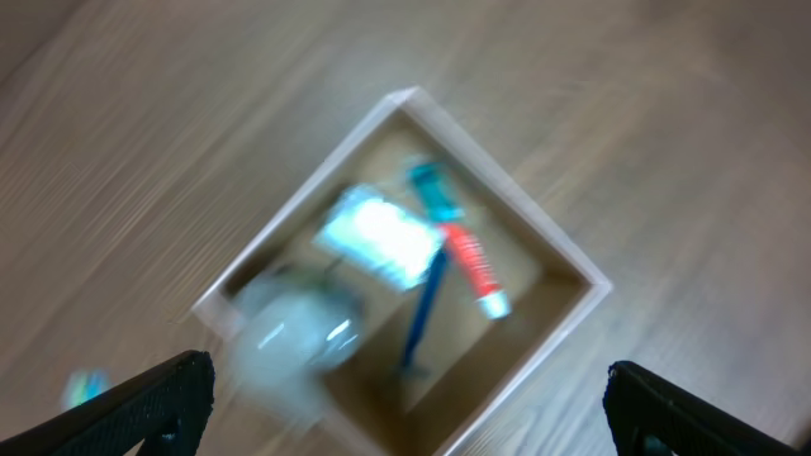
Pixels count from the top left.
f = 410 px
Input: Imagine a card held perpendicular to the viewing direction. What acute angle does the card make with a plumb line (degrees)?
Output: 87
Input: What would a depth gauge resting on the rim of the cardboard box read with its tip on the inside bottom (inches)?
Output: 4.0
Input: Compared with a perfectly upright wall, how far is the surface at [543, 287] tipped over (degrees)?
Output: 1
